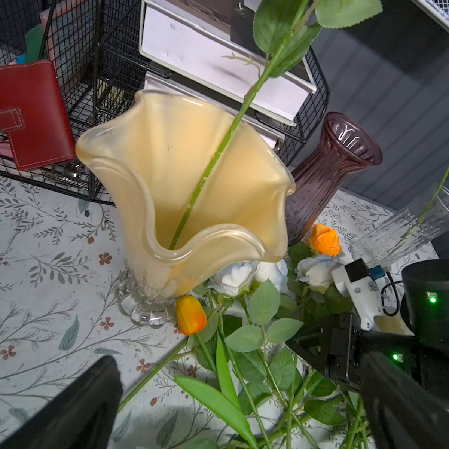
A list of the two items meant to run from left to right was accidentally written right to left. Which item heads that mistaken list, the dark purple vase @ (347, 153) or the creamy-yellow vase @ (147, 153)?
the dark purple vase

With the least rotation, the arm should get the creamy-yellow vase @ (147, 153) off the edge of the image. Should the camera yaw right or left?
right

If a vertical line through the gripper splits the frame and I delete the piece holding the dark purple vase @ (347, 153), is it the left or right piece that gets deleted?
right

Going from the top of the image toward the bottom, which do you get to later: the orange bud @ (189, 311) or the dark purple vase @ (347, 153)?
the orange bud

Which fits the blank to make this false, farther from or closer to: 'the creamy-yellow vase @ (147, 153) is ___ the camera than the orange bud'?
farther from

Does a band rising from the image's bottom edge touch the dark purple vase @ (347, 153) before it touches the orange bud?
no

